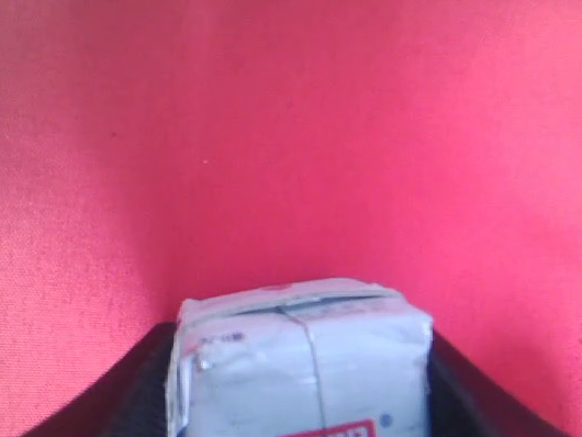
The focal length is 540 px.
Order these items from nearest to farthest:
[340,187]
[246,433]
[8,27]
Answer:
[246,433], [8,27], [340,187]

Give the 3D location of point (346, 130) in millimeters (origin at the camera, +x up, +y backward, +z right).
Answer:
(22, -134, 14)

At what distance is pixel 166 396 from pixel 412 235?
0.077 metres

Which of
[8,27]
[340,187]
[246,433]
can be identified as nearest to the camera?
[246,433]

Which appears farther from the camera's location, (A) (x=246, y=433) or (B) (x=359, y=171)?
(B) (x=359, y=171)

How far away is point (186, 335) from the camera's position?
0.094m

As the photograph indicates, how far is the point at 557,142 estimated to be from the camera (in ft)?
0.485

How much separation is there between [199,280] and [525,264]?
8.8cm

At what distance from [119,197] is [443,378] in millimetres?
77

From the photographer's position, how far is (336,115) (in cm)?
13.3

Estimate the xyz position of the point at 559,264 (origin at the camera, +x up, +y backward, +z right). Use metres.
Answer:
(-0.013, -0.151, 0.074)

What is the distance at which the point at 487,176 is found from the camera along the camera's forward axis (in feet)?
0.474

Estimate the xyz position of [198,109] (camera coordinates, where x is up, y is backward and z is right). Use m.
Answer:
(0.025, -0.124, -0.021)

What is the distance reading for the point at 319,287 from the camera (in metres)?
0.113

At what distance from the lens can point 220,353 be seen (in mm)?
85

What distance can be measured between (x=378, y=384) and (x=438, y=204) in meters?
0.065

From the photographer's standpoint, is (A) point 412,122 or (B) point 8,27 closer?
(B) point 8,27

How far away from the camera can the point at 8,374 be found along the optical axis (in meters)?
0.117

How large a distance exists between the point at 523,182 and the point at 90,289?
113 millimetres

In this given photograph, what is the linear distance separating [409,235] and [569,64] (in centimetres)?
6.4

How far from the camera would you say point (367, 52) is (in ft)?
0.440

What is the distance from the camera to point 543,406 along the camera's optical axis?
15.3 centimetres

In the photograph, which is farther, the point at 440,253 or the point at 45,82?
the point at 440,253
